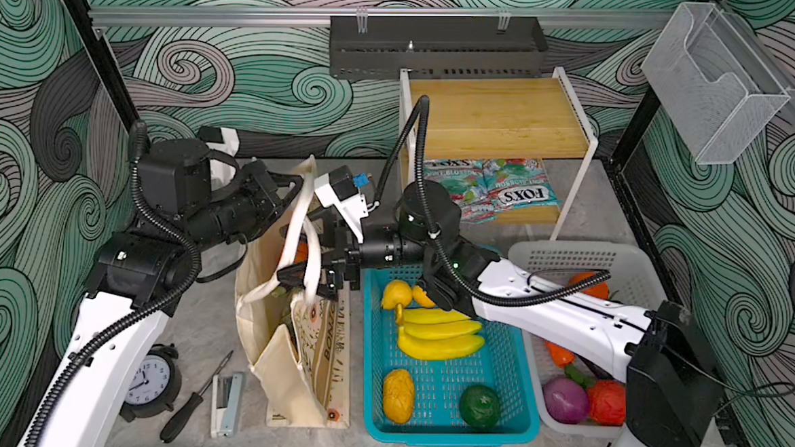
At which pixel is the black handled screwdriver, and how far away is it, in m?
(192, 404), 0.845 m
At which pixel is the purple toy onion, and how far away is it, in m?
(566, 401), 0.797 m
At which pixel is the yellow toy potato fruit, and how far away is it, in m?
(399, 393), 0.819 m
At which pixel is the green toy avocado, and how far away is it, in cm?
(479, 405), 80.5 cm
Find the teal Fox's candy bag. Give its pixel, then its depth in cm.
(508, 183), 93.2 cm
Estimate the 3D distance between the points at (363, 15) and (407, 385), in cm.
68.2
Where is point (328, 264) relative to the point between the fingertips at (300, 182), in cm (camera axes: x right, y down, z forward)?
4.5, 9.8, -10.2
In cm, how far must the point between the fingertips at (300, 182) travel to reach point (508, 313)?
31.5
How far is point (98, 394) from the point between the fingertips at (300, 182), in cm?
35.2
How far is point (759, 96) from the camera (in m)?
0.80
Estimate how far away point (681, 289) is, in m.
1.05
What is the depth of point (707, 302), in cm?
97.1
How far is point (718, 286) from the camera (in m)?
0.94
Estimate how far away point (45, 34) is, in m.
0.88
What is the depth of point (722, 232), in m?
0.93
